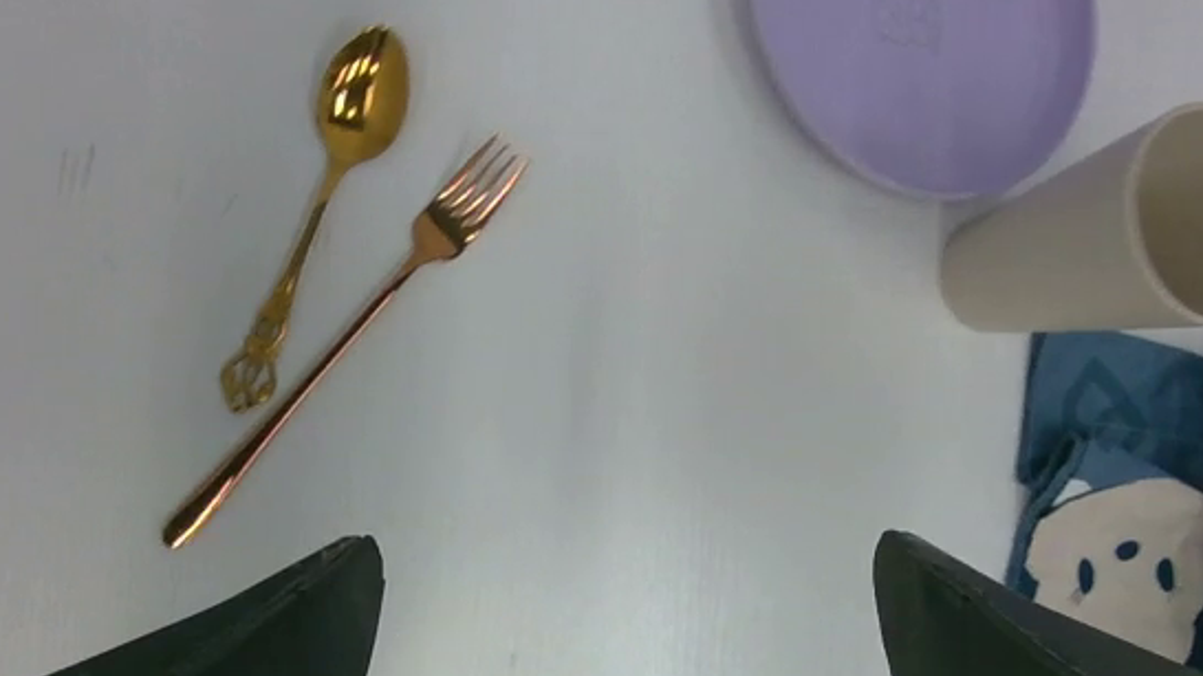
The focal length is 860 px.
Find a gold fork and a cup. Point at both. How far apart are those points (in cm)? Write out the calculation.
Gold fork: at (459, 214), depth ≈ 36.9 cm
Cup: at (1168, 230), depth ≈ 36.6 cm
Gap across the image ≈ 30.5 cm
Depth gap = 36.9 - 36.6 = 0.3 cm
Straight-line distance = √(gap across the image² + depth gap²) = √(30.5² + 0.3²) = 30.5 cm
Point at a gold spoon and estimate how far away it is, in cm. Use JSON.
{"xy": [360, 108], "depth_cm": 33.5}
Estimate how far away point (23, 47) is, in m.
0.32
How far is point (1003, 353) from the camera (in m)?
0.45
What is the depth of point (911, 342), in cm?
43.4
